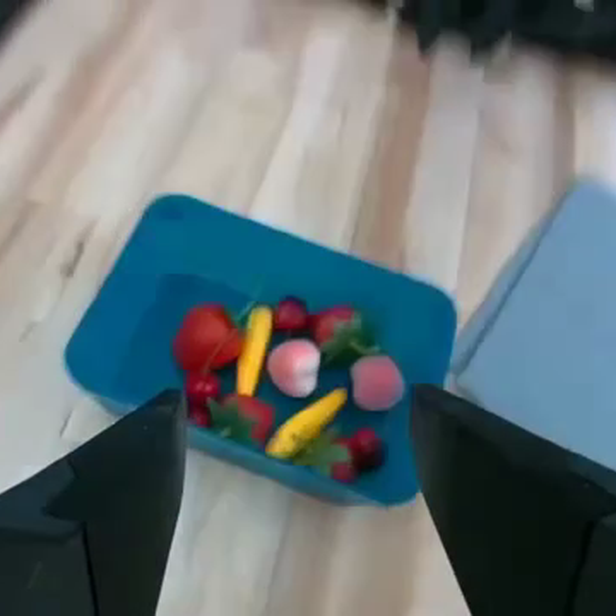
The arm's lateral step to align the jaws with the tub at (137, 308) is 76 millimeters to the left.
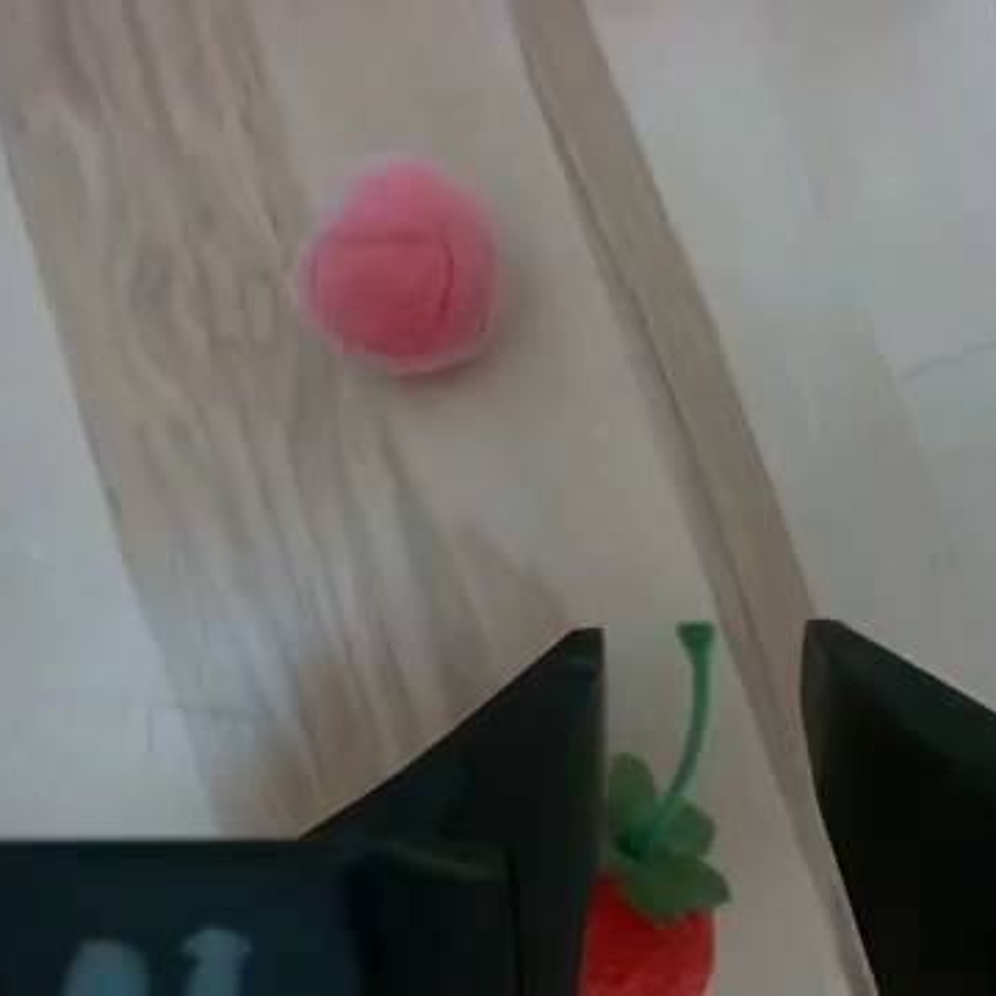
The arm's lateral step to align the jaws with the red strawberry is 5 millimeters to the left.
